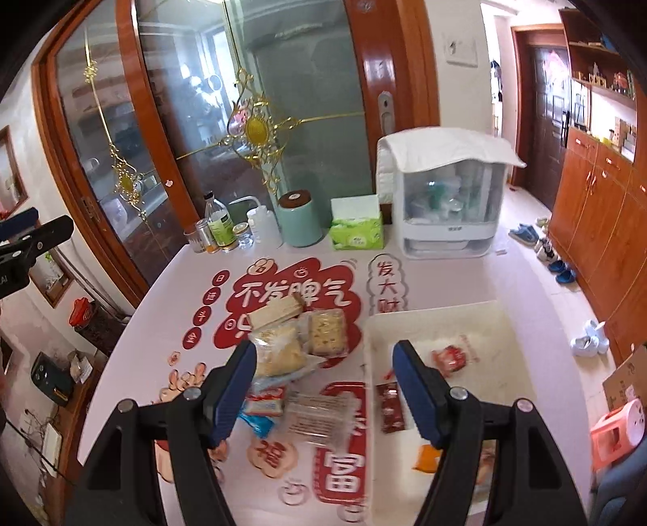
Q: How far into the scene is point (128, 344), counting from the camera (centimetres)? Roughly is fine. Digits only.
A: 52
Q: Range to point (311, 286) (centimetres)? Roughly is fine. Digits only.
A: 57
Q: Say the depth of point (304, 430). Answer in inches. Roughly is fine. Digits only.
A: 12
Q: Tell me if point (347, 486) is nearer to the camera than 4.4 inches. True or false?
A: False
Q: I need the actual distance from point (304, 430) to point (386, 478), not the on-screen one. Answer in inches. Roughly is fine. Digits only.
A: 6
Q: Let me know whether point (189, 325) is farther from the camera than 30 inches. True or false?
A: False
